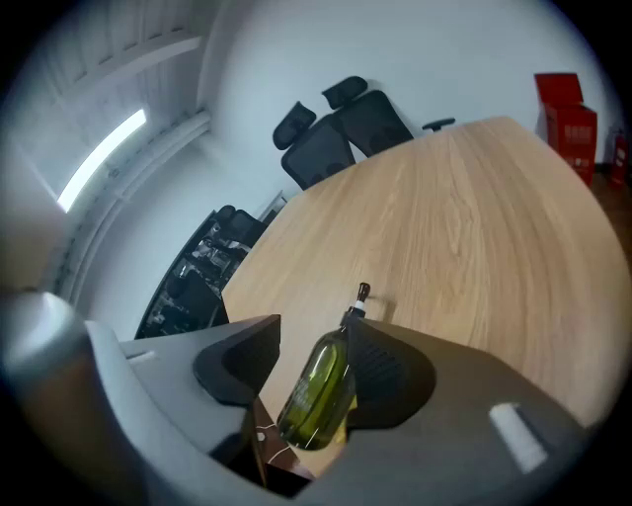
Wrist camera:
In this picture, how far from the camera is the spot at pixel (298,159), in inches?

I'd say 38.2 in.

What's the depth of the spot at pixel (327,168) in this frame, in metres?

Estimated at 0.924 m.

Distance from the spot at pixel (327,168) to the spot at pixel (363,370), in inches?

Roughly 41.7 in.

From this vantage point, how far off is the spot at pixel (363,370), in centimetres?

Maybe 7.2 cm.

